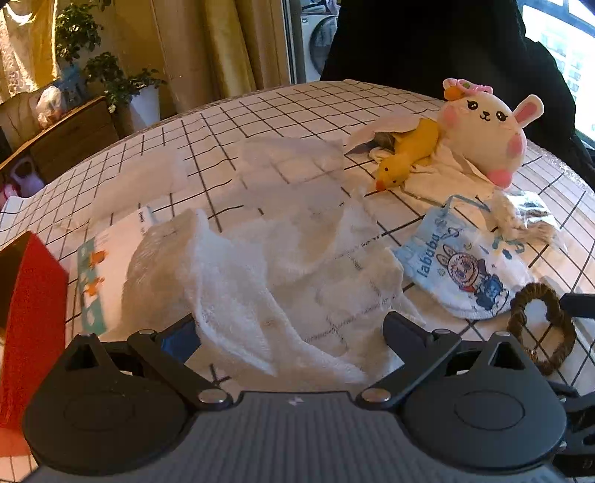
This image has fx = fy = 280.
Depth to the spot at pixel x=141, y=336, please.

3.3 inches

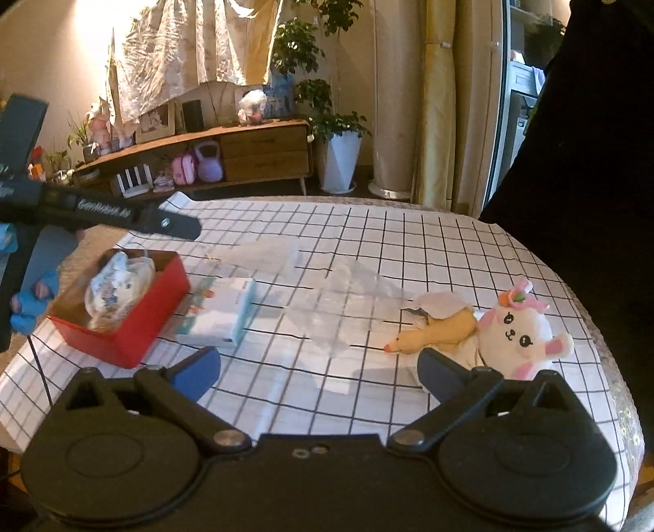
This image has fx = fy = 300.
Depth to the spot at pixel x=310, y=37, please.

52.7 inches

